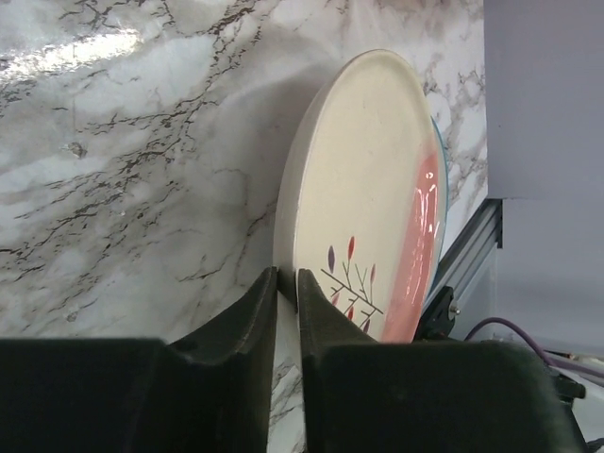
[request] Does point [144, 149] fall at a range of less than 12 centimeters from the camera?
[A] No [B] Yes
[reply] A
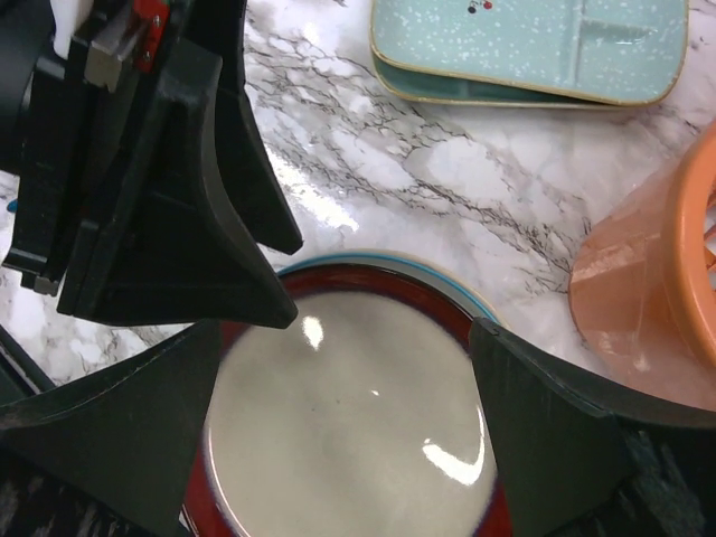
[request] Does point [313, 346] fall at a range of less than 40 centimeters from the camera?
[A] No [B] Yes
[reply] B
